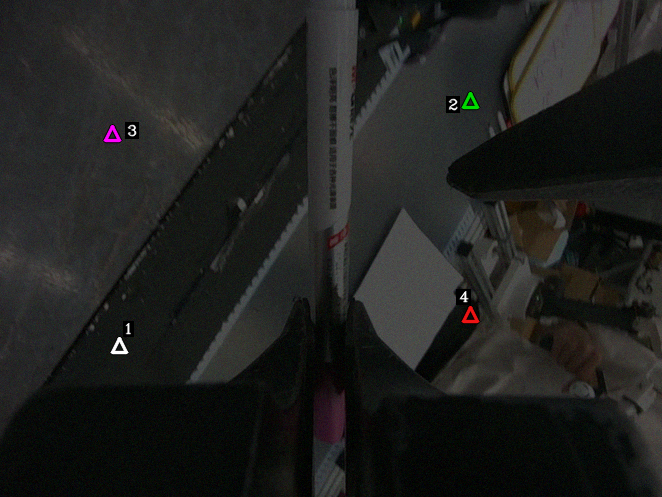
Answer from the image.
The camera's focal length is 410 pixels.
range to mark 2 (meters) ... 0.615
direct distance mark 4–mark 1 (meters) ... 0.847
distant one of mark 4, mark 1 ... mark 4
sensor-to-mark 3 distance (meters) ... 0.276
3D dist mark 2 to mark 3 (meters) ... 0.513
